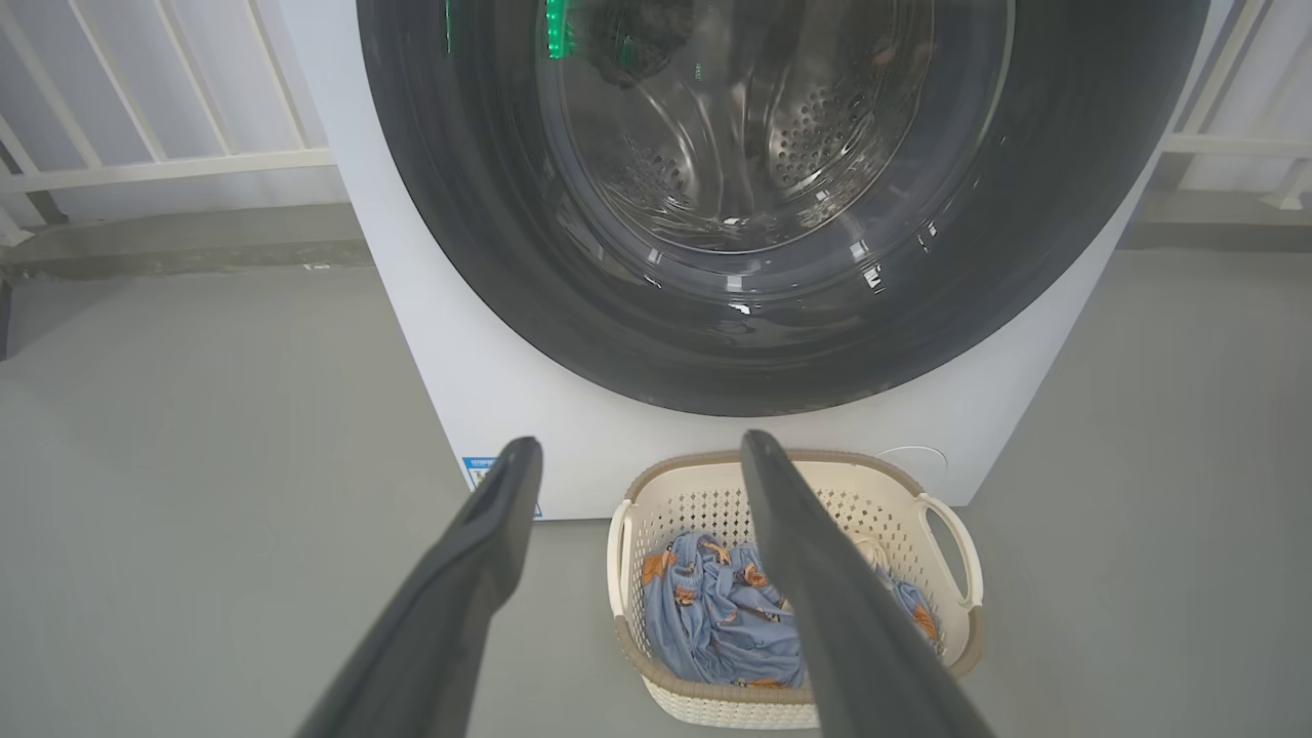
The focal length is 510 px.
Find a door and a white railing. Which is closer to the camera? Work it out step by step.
Door: pixel (452, 205), depth ≈ 32.0 cm
White railing: pixel (155, 164), depth ≈ 99.4 cm
Comparison: 32.0 < 99.4
Closer: door
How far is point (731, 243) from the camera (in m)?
0.412
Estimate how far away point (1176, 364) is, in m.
0.795
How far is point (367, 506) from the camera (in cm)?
61.3
